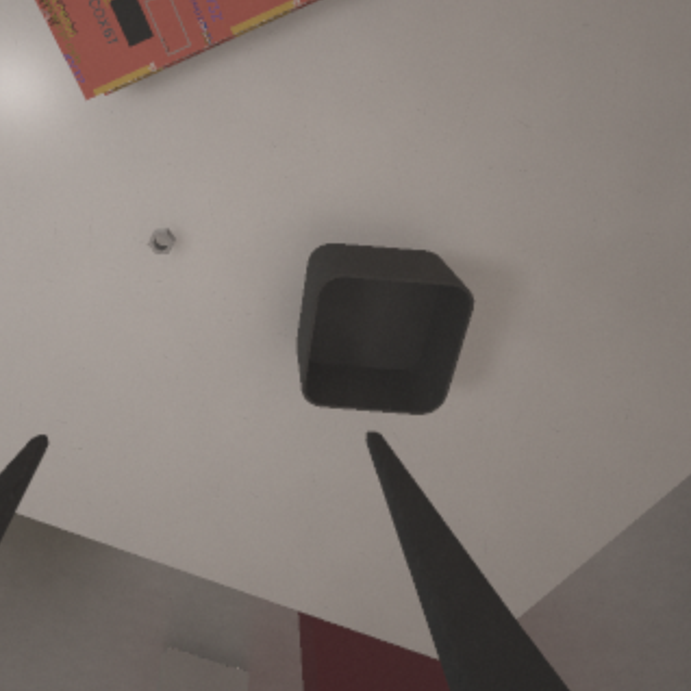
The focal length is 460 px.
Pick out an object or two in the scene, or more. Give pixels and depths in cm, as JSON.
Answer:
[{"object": "nut", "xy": [161, 233], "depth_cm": 28.1}, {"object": "tray", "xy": [381, 329], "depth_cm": 36.2}]

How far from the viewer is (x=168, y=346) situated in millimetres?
343

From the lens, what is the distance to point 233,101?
249 millimetres

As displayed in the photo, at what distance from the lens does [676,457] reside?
0.489 meters

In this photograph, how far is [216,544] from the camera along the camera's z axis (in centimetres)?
47.8

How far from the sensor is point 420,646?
0.610 m

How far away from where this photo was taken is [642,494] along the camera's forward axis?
51.1 cm

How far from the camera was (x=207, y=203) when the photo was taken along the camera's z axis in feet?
0.929

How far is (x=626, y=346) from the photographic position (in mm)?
411
